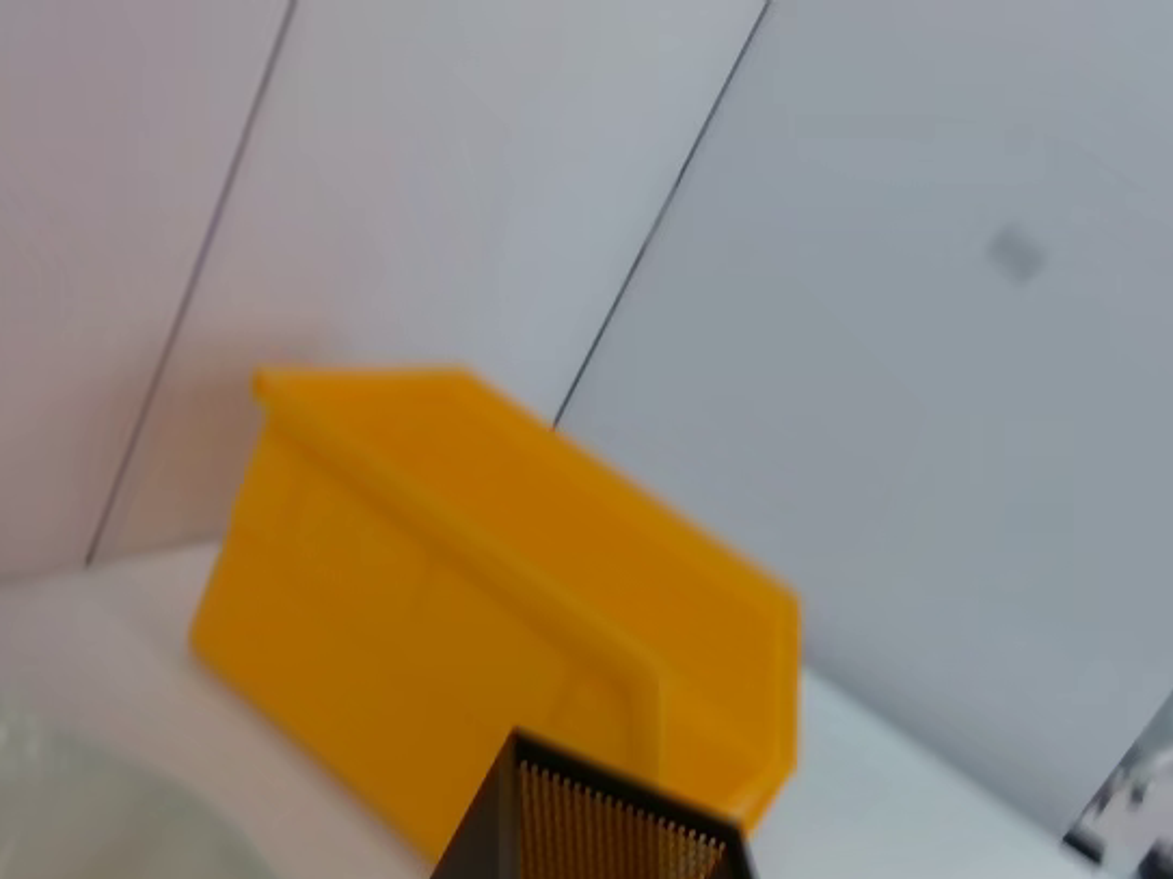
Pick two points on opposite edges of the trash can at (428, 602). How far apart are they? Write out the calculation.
Physical size ≈ 23.6 cm
Edge pixels: (245, 478), (755, 823)
Size in pixels = sqrt((755 - 245)^2 + (823 - 478)^2) = 616 px
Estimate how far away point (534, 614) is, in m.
0.420
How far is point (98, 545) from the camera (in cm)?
53.9
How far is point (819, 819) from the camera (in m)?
0.631
